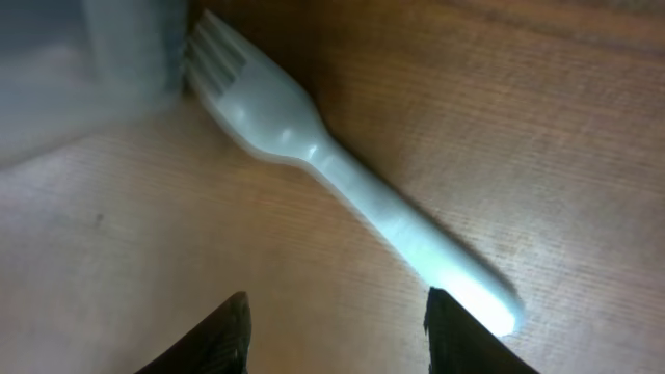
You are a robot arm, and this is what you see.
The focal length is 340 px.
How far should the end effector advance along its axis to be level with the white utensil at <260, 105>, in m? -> Roughly 0.039 m
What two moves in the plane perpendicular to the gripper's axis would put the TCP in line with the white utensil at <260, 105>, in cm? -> Left by 2.3 cm and up by 4.9 cm
